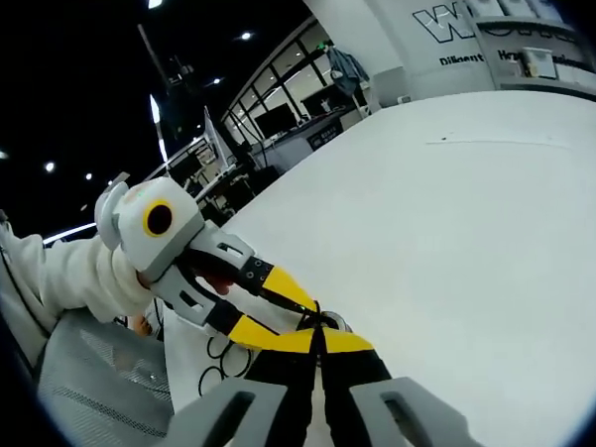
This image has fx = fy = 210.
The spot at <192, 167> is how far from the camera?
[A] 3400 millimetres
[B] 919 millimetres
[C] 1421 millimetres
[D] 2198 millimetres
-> A
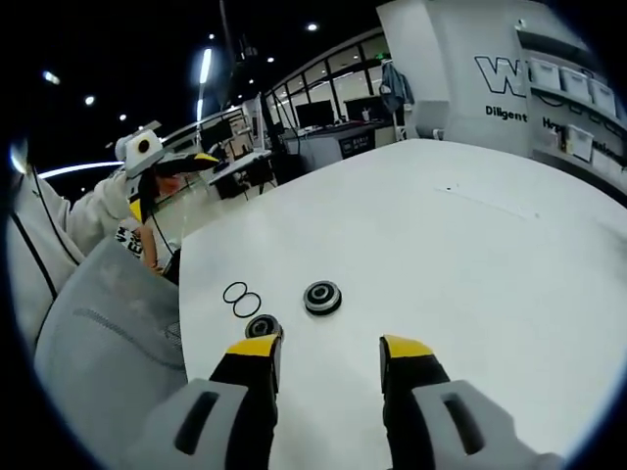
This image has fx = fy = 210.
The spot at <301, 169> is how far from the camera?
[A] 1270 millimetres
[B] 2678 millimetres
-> B
